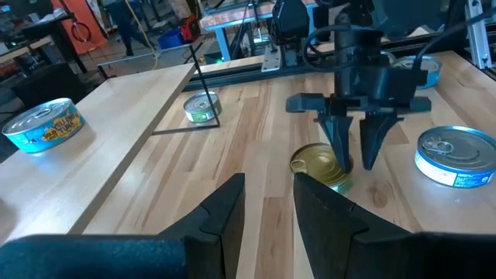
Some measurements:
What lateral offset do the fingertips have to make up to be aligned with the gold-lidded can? Compared with the fingertips, the gold-lidded can sits off to the side by 0.089 metres right.
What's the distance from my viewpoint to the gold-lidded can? The camera is separated from the gold-lidded can by 0.354 metres.
